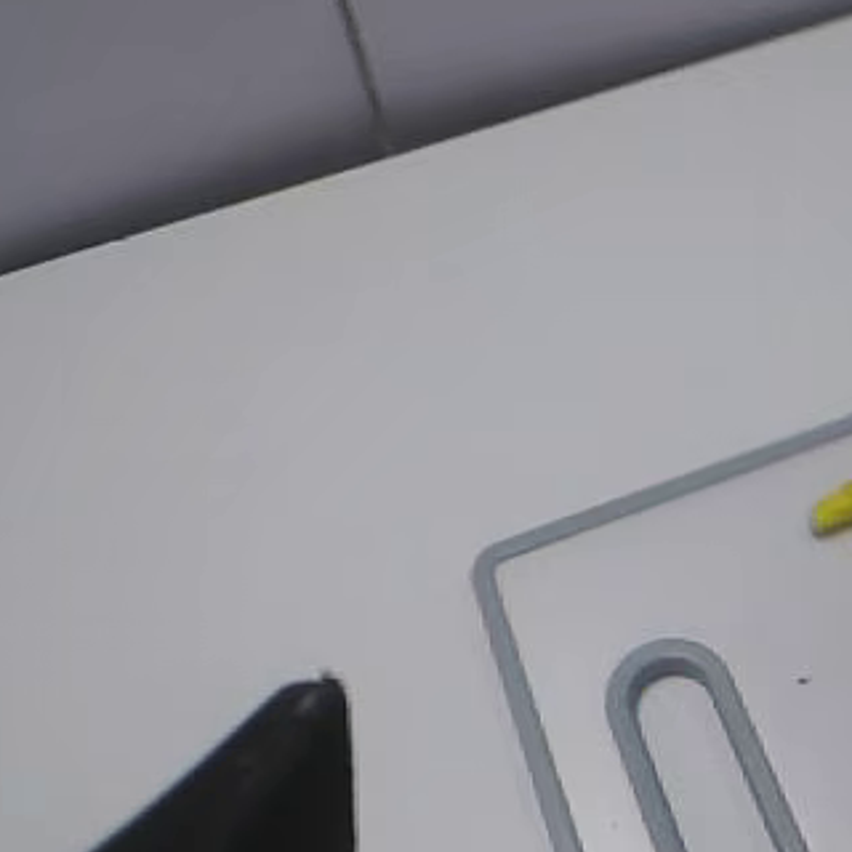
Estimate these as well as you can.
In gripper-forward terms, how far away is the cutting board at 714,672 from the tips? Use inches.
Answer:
10.1 in more.
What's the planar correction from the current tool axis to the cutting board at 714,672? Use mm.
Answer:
It's 30 mm right and 141 mm down in the gripper's frame.
